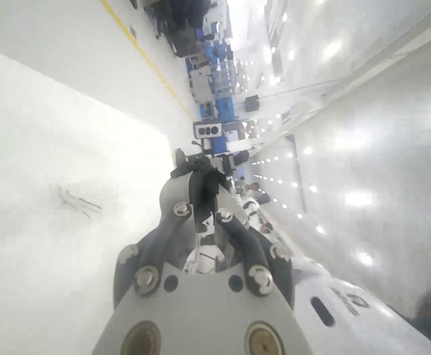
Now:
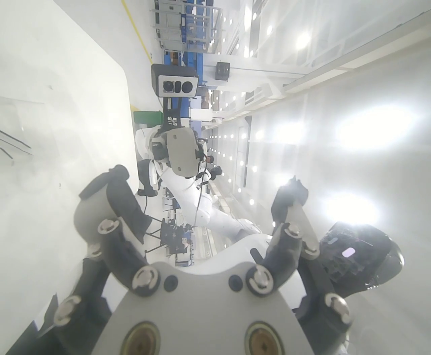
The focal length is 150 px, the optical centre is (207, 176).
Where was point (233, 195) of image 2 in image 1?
[293, 222]
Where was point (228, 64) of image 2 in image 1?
[256, 96]
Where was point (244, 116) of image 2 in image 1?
[285, 136]
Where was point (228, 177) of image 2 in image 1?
[282, 203]
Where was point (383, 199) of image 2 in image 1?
out of view
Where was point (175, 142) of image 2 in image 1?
hidden
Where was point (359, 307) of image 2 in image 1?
out of view
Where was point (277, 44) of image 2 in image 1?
[303, 62]
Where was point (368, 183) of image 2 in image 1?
out of view
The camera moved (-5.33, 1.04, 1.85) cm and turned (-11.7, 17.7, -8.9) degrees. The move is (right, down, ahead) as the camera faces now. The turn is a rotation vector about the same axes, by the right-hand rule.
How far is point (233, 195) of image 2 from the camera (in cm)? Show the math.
In image 1: (293, 222)
Lens distortion: small
With the camera's turn undone = (293, 222) rotated by (11.7, -17.7, 8.9) degrees = (233, 194)
Disparity in y = 194 - 195 = -1 px, too small to triangulate
Depth ≈ 718.8 cm
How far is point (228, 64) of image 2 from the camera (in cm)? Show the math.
In image 1: (256, 96)
Lens distortion: small
With the camera's turn undone = (256, 96) rotated by (11.7, -17.7, 8.9) degrees = (226, 65)
Disparity in x = 226 - 228 = -2 px, too small to triangulate
Depth ≈ 412.6 cm
